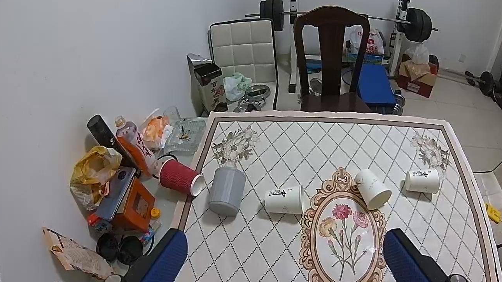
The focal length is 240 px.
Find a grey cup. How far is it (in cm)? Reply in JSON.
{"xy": [224, 199], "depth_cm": 54.1}
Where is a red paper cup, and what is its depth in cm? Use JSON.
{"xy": [177, 176], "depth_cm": 59.3}
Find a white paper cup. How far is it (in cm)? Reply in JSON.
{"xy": [375, 194], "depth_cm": 53.3}
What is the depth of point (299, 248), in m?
0.529
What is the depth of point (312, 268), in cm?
49.7
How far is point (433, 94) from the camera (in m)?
2.029
